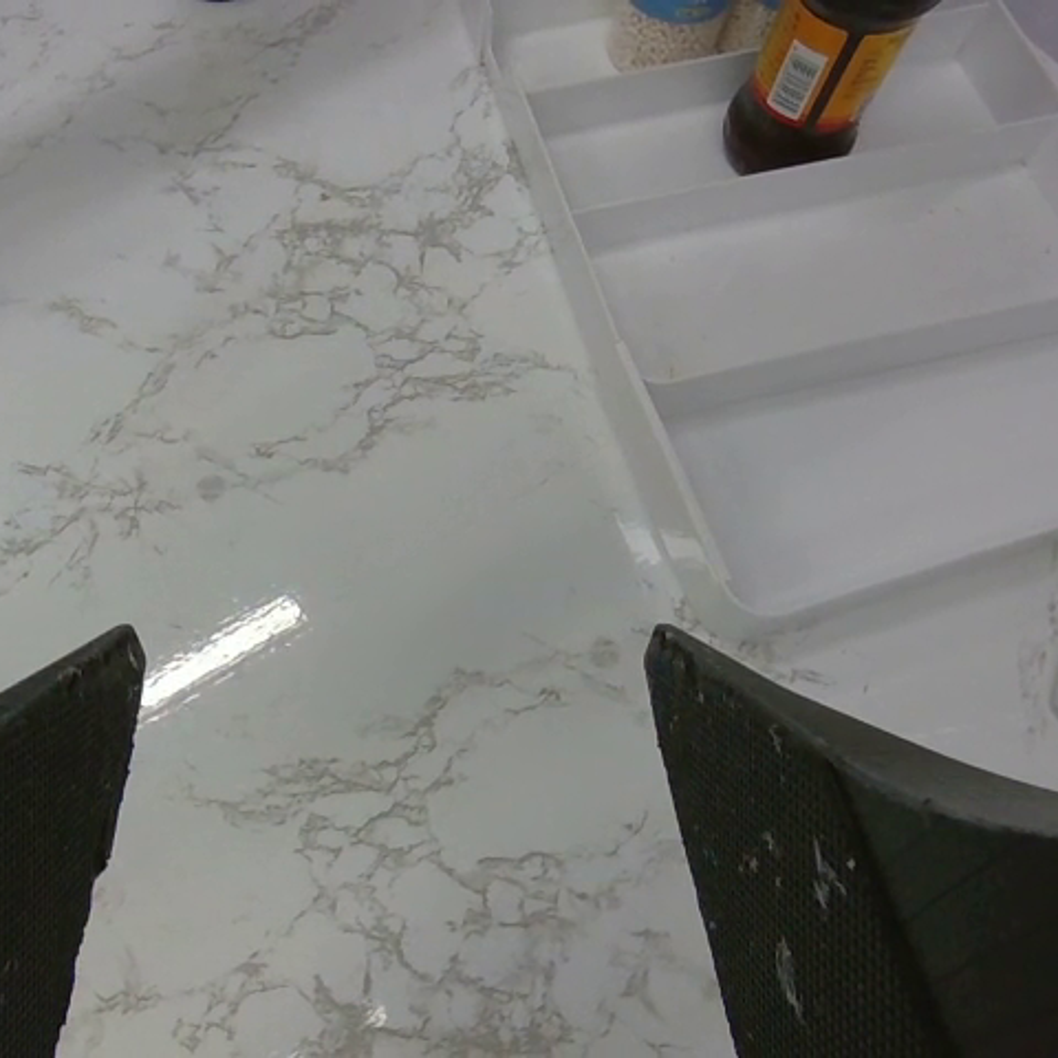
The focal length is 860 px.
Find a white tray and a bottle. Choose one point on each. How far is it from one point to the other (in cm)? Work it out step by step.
White tray: at (854, 351), depth ≈ 39.2 cm
Bottle: at (829, 54), depth ≈ 37.7 cm
Difference across the image ≈ 13.0 cm
Depth difference = 39.2 − 37.7 = 1.5 cm
Distance = √(difference across the image² + depth difference²) = √(13.0² + 1.5²) = 13.1 cm
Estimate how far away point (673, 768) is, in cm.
13.6
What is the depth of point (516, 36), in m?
0.497
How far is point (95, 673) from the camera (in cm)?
12.9
